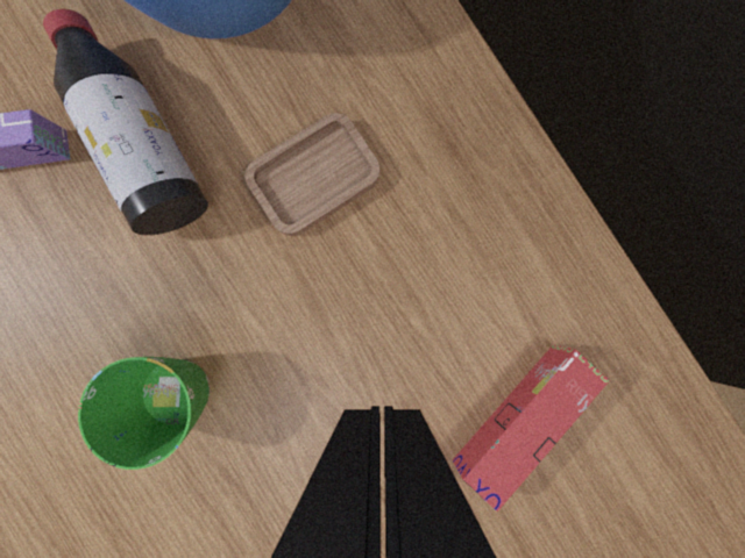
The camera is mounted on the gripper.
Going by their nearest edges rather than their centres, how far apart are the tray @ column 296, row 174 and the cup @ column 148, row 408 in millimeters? Roughly 121 millimetres.
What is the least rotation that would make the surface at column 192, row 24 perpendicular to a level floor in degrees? Roughly 20 deg.
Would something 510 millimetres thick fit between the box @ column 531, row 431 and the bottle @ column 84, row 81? No.
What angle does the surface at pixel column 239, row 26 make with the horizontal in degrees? Roughly 69 deg.
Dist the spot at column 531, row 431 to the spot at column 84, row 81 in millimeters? Roughly 398 millimetres.
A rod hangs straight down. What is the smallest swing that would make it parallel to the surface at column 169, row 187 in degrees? Roughly 55 deg.
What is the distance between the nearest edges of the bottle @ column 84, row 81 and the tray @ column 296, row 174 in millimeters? Roughly 33 millimetres.
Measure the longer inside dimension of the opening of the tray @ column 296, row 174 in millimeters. Roughly 85 millimetres.
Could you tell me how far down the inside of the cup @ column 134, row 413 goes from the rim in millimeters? Roughly 51 millimetres.
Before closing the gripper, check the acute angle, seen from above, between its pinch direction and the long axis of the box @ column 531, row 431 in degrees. Roughly 47 deg.
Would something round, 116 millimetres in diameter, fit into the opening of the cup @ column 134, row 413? No.
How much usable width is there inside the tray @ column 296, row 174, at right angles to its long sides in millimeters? Roughly 53 millimetres.
